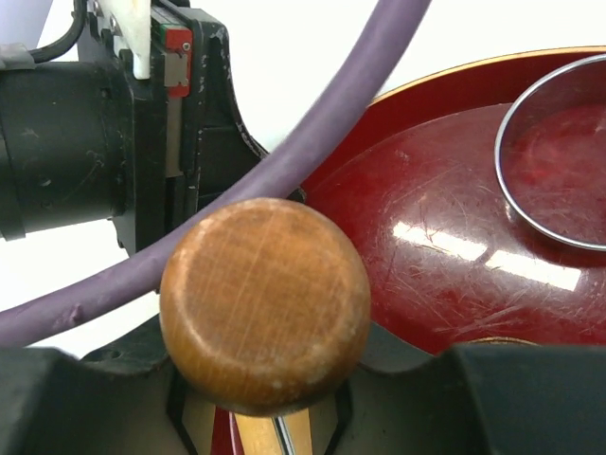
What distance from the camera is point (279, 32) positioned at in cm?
25.5

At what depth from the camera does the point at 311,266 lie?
7.1cm

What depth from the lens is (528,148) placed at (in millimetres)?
184

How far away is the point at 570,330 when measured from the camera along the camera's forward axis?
0.173m

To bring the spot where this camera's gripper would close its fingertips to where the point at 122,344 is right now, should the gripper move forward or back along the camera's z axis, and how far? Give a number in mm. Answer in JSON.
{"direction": "back", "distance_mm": 69}

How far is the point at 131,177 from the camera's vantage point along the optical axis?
12.9 centimetres

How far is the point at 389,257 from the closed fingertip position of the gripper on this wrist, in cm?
8.4

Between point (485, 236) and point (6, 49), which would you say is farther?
point (485, 236)

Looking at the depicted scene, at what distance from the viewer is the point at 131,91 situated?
11.2cm

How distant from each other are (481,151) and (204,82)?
0.441ft

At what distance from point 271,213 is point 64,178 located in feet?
0.271

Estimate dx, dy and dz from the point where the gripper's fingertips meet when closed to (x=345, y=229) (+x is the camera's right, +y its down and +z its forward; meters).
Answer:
(0.037, -0.017, 0.073)

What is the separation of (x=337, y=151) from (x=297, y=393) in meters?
0.169

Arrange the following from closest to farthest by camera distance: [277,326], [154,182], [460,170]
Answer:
[277,326], [154,182], [460,170]

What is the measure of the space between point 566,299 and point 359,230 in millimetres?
94

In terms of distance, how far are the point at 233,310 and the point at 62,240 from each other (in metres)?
0.312

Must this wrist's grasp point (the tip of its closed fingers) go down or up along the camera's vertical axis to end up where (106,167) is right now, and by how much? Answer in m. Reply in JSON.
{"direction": "up", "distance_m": 0.037}

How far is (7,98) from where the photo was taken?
0.112 metres

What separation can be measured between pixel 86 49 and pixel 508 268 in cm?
18.9

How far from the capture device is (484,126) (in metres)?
0.200

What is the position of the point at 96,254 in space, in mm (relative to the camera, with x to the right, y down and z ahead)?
(-156, 20, 298)

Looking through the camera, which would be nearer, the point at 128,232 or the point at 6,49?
the point at 6,49

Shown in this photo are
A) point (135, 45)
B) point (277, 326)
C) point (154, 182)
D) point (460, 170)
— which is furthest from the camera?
point (460, 170)

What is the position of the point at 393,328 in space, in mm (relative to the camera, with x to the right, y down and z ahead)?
(20, 22, 92)

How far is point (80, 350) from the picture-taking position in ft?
0.239

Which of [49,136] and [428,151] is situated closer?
[49,136]

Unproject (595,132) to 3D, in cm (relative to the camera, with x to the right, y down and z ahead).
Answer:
(12.1, -4.0, 17.9)
